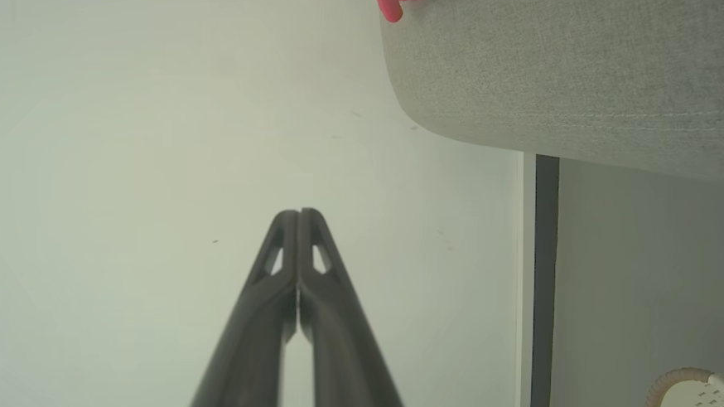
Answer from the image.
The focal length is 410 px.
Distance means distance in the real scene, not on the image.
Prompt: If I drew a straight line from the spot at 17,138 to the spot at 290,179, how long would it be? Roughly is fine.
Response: roughly 0.40 meters

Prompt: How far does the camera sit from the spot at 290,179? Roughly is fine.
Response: roughly 0.63 meters

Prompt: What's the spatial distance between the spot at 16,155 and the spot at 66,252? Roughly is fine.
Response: roughly 0.16 meters

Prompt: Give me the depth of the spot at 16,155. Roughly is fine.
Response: roughly 0.51 meters

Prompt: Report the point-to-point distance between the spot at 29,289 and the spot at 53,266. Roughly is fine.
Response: roughly 0.05 meters

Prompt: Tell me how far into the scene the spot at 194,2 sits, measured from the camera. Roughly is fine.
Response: roughly 0.53 meters

